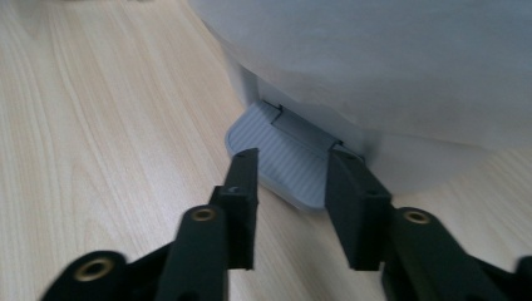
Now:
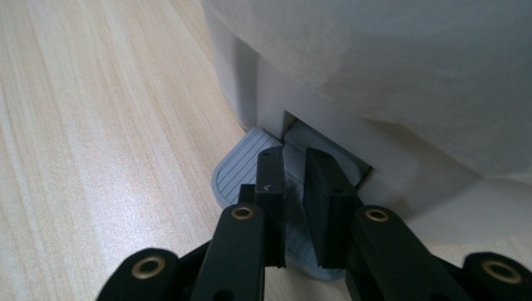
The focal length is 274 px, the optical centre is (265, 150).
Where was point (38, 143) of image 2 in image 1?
[108, 138]
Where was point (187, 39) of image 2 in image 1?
[206, 53]
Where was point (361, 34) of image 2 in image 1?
[287, 70]
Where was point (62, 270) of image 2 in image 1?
[134, 219]
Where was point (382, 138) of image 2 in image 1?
[338, 118]
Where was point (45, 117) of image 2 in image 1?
[110, 119]
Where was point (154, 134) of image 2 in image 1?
[188, 127]
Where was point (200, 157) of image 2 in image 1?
[221, 142]
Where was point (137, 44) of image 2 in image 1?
[169, 60]
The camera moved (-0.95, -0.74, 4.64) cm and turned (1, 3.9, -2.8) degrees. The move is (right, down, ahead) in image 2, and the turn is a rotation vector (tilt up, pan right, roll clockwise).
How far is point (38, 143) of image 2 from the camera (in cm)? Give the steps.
Same point in image 1: (108, 138)
Lens distortion: small
Without the rotation = (108, 138) rotated by (-1, -3.9, 2.8) degrees = (83, 134)
Parallax in x = 83 − 38 = 45 px
Pixels from centre = 83 − 265 = -182 px
Depth = (focal length × move right − pixels from centre × move ahead) ÷ parallax = (274 × (-0.95) − (-182) × 4.64) ÷ 45 = (-260.3 − (-844.48)) ÷ 45 = 584.18 ÷ 45 = 13.0 cm
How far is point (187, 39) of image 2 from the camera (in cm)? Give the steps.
Same point in image 1: (206, 53)
Lens distortion: small
Without the rotation = (206, 53) rotated by (-1, -3.9, 2.8) degrees = (191, 54)
Parallax in y = 54 − 39 = 15 px
Pixels from centre = 54 − 150 = -96 px
Depth = (focal length × move down − pixels from centre × move ahead) ÷ parallax = (274 × (-0.74) − (-96) × 4.64) ÷ 15 = (-202.76 − (-445.44)) ÷ 15 = 242.68 ÷ 15 = 16.2 cm
